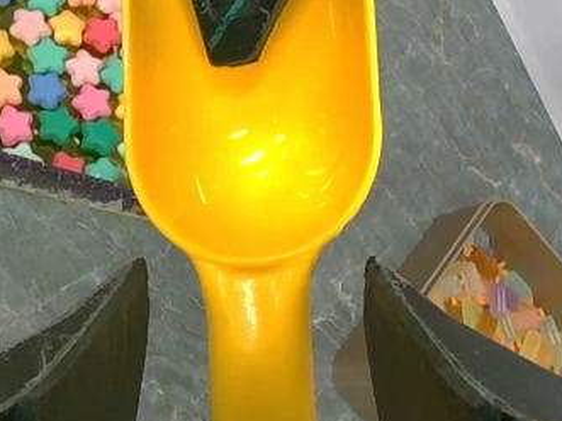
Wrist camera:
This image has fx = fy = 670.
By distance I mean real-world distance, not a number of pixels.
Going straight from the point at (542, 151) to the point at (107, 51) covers 410 mm.
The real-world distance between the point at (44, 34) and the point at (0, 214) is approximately 113 mm.
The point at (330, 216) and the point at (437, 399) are 64 mm apart.
